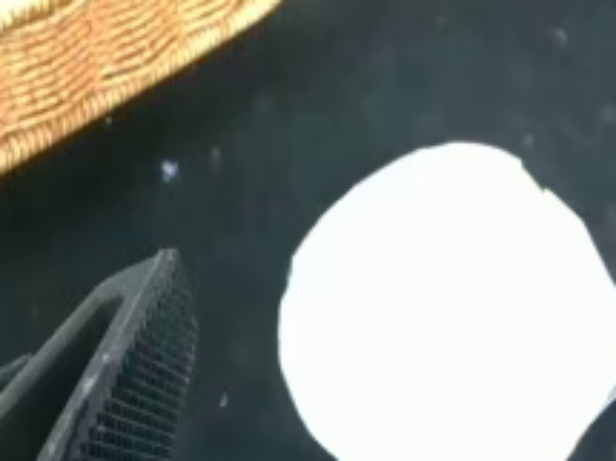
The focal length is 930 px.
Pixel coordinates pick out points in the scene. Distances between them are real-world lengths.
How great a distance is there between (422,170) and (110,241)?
0.096 meters

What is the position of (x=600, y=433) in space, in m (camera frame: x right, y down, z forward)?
(0.092, 0.064, 0.279)

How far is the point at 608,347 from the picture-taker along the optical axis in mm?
268

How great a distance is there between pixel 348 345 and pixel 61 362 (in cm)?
16.8

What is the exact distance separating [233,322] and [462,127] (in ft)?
0.355

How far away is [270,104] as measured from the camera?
32.1 cm

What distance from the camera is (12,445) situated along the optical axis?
0.304 ft

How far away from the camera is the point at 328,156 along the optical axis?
0.314 meters

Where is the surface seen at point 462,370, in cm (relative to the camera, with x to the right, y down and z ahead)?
(4.5, 4.1, 26.4)

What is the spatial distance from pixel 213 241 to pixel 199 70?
0.064m

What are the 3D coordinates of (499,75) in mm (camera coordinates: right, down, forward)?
(71, -57, 338)

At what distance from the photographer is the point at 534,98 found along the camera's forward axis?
335 mm

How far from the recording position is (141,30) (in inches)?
11.65

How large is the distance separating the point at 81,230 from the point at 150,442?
7.43 inches

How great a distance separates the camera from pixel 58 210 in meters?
0.295

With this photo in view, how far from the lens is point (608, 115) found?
1.101ft

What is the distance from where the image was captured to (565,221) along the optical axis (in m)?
0.277

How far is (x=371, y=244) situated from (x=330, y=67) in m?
0.087
